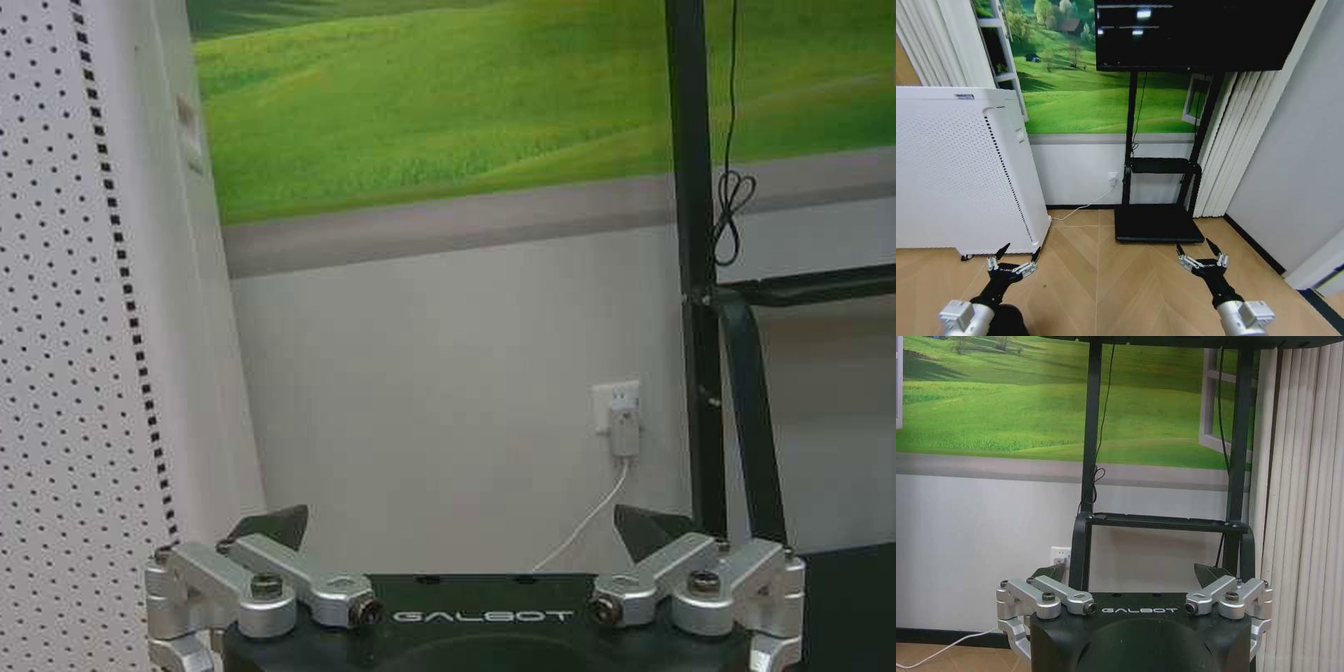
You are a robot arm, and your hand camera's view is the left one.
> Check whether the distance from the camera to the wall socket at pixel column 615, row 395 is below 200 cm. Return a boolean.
true
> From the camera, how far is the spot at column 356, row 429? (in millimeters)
Somewhere near 1095 mm.
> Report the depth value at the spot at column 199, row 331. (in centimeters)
63 cm from the camera.
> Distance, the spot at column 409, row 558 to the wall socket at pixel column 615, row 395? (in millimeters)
459 mm
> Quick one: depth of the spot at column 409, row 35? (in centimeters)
It's about 104 cm away.
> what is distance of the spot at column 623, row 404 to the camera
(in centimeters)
Its depth is about 112 cm.
